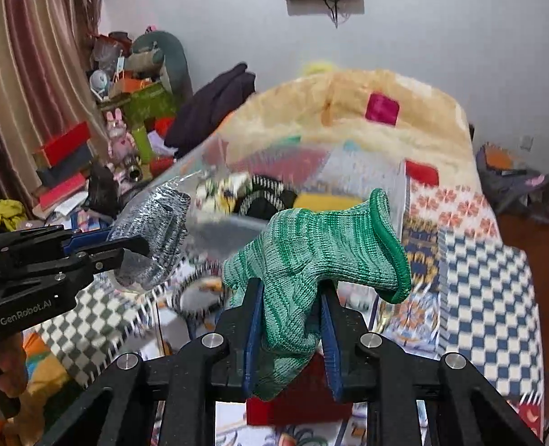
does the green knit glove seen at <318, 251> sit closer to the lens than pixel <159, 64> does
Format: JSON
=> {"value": true}
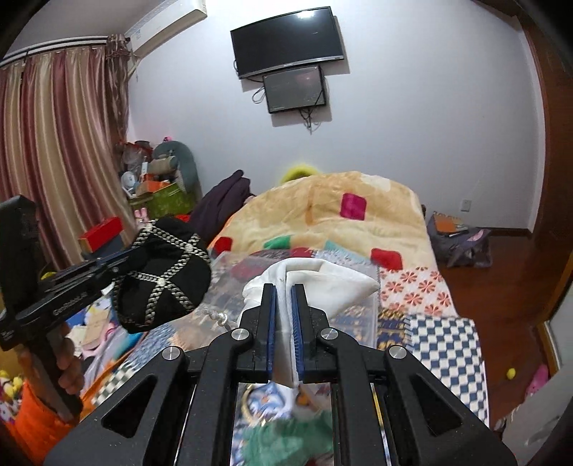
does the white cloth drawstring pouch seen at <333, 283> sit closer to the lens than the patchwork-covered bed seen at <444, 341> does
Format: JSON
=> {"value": true}
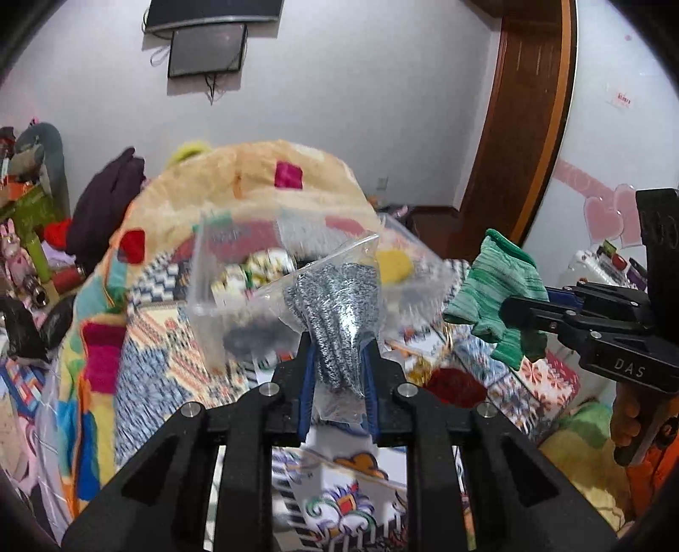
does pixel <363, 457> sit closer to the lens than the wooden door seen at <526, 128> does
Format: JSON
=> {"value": true}
